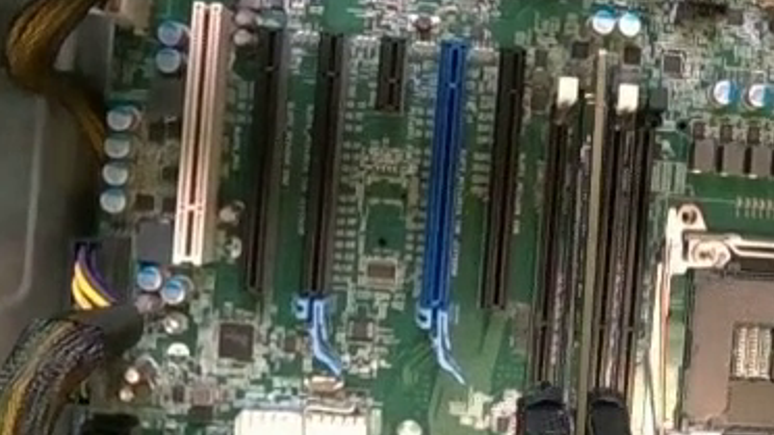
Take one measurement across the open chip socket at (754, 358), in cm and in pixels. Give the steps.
Actual span ~ 7.1 cm
Edges: (747, 434), (766, 238)
Apparent span = sqrt((766 - 747)**2 + (434 - 238)**2) = 197 px
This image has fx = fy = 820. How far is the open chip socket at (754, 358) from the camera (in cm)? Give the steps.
Distance = focal length * actual span / apparent span = 820 * 7.1 / 197 = 29.6 cm
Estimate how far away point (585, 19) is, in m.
0.290
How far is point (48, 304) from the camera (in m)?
0.258
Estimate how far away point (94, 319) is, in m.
0.212
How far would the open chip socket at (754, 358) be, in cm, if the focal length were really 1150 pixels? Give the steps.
Distance = focal length * actual span / apparent span = 1150 * 7.1 / 197 = 41.4 cm
